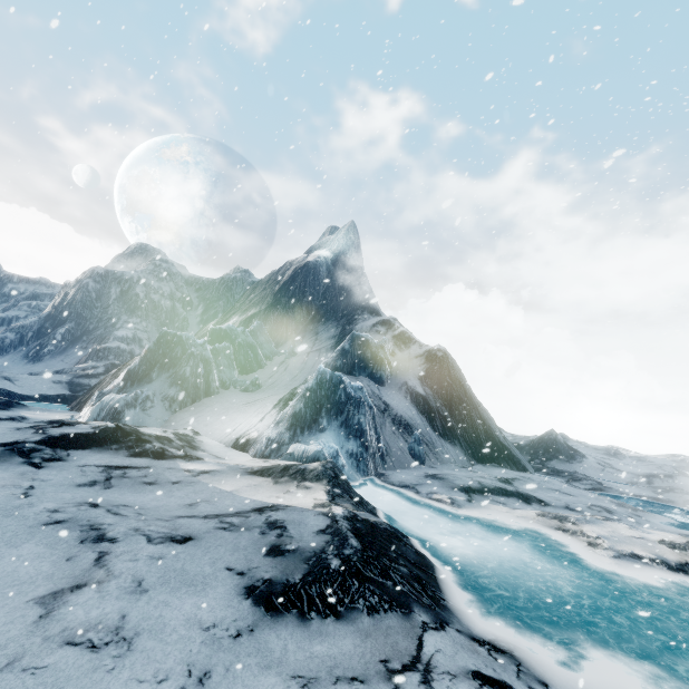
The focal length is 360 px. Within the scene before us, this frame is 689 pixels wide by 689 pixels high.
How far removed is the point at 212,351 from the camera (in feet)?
107

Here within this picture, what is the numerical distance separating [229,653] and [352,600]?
7.67ft

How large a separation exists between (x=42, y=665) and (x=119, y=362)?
5244cm

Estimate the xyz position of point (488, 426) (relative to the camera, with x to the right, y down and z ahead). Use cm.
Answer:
(1308, 745, 3209)

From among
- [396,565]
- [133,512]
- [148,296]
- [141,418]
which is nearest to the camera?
[396,565]

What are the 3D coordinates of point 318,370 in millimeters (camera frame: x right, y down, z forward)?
(-1806, 1836, 24668)

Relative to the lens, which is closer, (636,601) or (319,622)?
(319,622)

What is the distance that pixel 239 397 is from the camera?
28.7m

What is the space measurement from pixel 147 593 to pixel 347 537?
3.89 metres

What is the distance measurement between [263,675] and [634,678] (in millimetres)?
6446

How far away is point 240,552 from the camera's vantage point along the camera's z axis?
24.4 feet

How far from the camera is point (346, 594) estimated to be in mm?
6497

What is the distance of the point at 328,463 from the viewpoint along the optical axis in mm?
14918

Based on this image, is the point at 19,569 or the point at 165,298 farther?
the point at 165,298

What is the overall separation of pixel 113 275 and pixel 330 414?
67166 millimetres

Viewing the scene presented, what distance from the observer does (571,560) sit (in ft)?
37.4

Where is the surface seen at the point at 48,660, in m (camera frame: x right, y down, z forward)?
(-3.55, 3.79, 4.26)

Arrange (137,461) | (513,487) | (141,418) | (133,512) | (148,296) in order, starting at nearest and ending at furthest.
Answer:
(133,512)
(137,461)
(513,487)
(141,418)
(148,296)

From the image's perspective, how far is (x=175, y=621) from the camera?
17.3 feet

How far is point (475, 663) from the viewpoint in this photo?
5.32m

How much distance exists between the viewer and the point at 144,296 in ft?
222

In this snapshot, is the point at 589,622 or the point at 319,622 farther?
the point at 589,622

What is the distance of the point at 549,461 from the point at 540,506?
2423 centimetres
